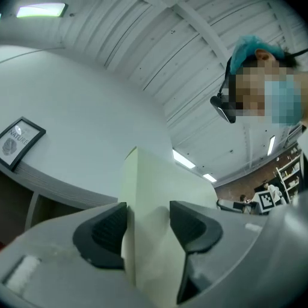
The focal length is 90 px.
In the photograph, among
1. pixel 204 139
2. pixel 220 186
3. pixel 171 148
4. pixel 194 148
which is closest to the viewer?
pixel 171 148

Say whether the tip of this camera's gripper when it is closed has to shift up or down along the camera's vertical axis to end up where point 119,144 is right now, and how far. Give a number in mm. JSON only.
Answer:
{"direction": "up", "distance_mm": 111}

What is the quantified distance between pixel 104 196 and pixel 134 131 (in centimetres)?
45.9

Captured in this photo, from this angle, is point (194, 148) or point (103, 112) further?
point (194, 148)

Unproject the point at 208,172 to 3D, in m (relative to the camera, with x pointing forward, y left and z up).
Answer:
(3.631, -2.386, -0.810)

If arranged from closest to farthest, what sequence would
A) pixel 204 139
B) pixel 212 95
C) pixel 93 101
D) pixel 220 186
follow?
pixel 93 101
pixel 212 95
pixel 204 139
pixel 220 186

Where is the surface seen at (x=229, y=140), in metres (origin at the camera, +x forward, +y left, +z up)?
(2.172, -2.134, 0.392)

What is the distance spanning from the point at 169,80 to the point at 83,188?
166.6 centimetres

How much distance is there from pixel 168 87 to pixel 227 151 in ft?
8.716

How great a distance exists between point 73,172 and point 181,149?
2.457 meters

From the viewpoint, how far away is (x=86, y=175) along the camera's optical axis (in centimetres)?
27.4

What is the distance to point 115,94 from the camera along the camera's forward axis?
694 millimetres

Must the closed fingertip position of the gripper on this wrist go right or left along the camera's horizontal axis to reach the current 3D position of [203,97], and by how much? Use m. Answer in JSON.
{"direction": "right", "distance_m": 0.886}

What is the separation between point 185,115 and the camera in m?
1.686

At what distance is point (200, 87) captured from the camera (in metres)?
1.253

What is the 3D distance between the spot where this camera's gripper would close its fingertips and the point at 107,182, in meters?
0.282

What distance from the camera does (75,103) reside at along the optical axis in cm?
36.9

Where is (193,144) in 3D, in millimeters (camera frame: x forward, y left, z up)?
(2300, -1055, 264)

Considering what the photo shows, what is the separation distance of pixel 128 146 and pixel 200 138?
2141mm

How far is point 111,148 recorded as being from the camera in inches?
16.16

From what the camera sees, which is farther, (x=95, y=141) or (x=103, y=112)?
(x=103, y=112)

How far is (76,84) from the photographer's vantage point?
1.388 ft

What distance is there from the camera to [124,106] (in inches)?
27.07

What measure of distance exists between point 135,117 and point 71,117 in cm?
47.2

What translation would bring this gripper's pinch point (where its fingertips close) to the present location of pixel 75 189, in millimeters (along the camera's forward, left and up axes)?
(115, 255, -59)

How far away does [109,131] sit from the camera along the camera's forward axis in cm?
45.5
